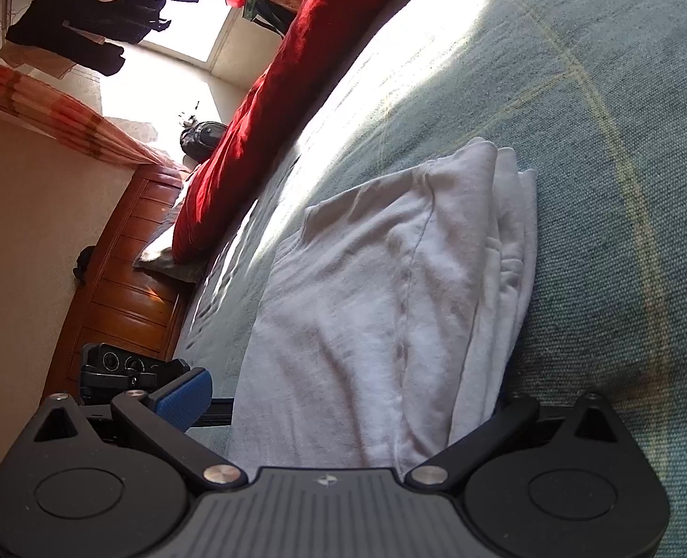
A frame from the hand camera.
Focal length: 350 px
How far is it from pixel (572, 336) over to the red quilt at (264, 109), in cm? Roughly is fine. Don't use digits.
Seventy-nine centimetres.
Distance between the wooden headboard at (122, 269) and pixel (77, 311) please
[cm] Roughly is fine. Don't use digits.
Thirty centimetres.
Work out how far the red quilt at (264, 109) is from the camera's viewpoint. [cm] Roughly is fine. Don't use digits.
Seventy-three centimetres.
